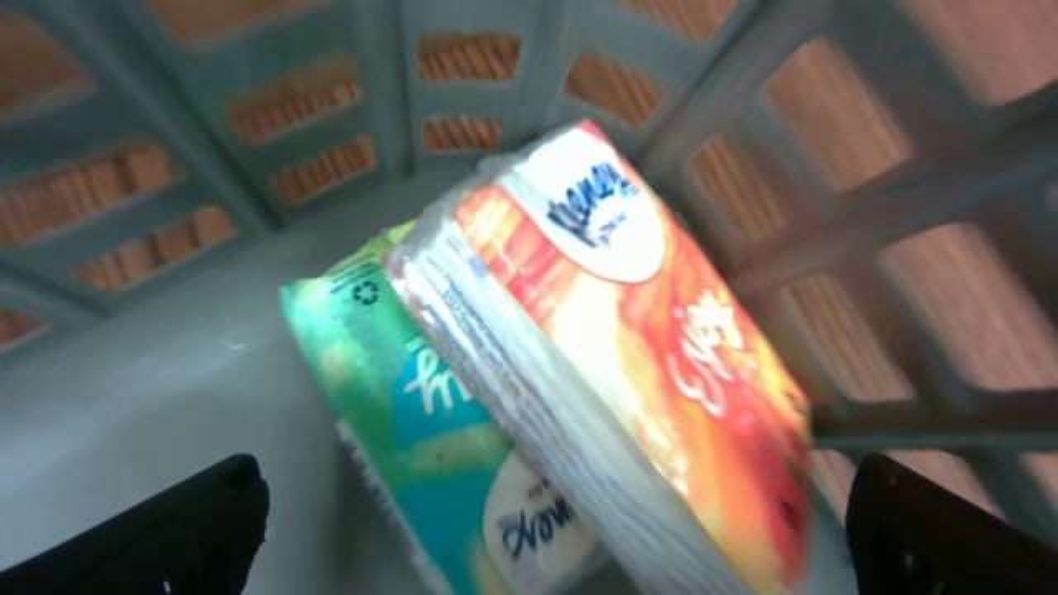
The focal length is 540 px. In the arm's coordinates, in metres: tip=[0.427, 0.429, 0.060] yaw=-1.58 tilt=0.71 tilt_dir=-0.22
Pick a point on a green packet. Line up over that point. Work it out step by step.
Green packet: pixel (453, 478)
Going straight down, the gripper lands at: (521, 486)
Gap right in the picture ≈ -0.012 m
Gap up in the picture ≈ 0.001 m
Picture right, in the arm's axes = (cos(yaw), sin(yaw)) = (cos(-1.58), sin(-1.58)) = (-0.009, -1.000)
Picture up, in the arm's axes = (-sin(yaw), cos(yaw)) = (1.000, -0.009)
Move = gap right × picture right + gap up × picture up = -0.012 × (-0.009, -1.000) + 0.001 × (1.000, -0.009) = (0.001, 0.012) m
Target = tip + move = (0.427, 0.429) + (0.001, 0.012) = (0.428, 0.441) m
Distance to move = √(0.001² + 0.012²) = 0.012 m
Lined up before the move (within 0.02 m)? 0.012 < 0.02, so yes
